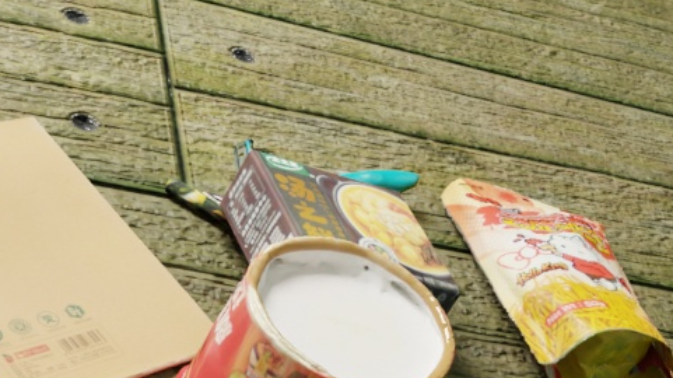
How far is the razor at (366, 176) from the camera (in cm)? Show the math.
Edge pixels: (235, 151), (418, 182)
Actual size parallel to the image plane ≈ 12.3 cm
Size in the image = √((418 - 235)² + (182 - 151)²) = 186 px
Focal length ≈ 1280 px
Distance = focal length × actual size / size in the image = 1280 × 12.3 / 186 = 84.6 cm
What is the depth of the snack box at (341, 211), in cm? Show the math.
Edge pixels: (218, 206), (452, 274)
Actual size parallel to the image plane ≈ 14.4 cm
Size in the image = √((452 - 218)² + (274 - 206)²) = 244 px
Distance = focal length × actual size / size in the image = 1280 × 14.4 / 244 = 75.5 cm
